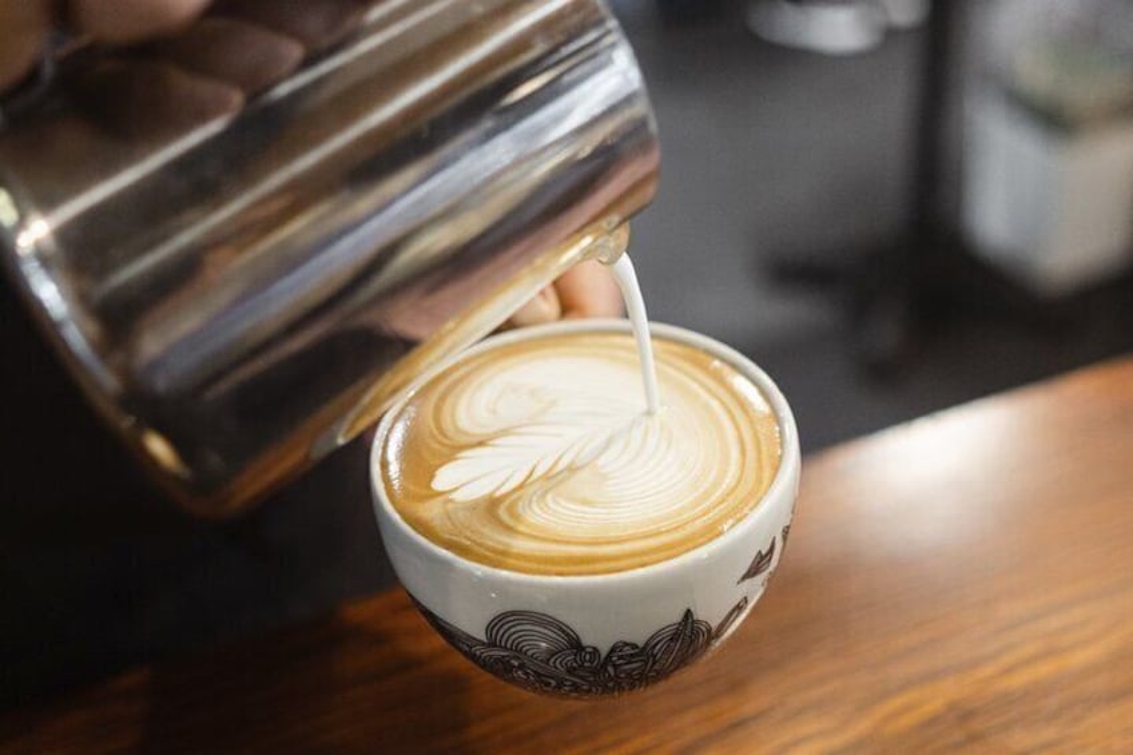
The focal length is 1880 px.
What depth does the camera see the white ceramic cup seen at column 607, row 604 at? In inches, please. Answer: 18.0 inches
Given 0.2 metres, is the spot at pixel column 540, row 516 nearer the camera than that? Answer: No
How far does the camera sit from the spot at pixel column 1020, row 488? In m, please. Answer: 0.578 metres
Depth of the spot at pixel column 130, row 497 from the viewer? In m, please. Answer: 0.661 metres
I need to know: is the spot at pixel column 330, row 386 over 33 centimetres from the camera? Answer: Yes
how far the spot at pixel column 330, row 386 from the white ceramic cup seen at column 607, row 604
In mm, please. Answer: 92 millimetres
